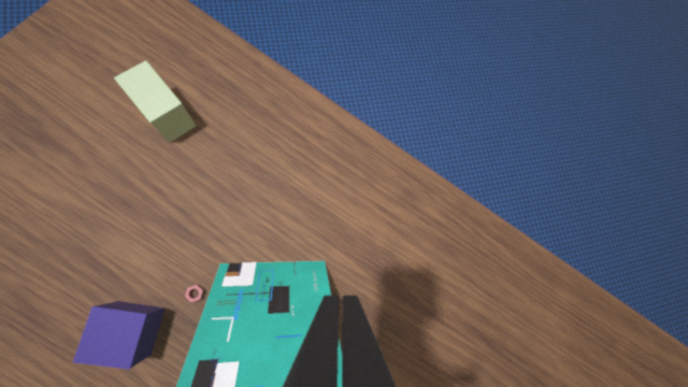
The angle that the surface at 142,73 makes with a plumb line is 90 degrees.
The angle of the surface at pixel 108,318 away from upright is 90 degrees.
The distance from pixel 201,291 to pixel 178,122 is 15.4 cm.
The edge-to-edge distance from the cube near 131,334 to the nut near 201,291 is 1.9 cm.
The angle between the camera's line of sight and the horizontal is 74 degrees.
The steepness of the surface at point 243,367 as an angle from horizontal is 56 degrees.
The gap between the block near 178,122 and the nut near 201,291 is 13.7 cm.
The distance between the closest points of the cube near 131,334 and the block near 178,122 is 14.6 cm.
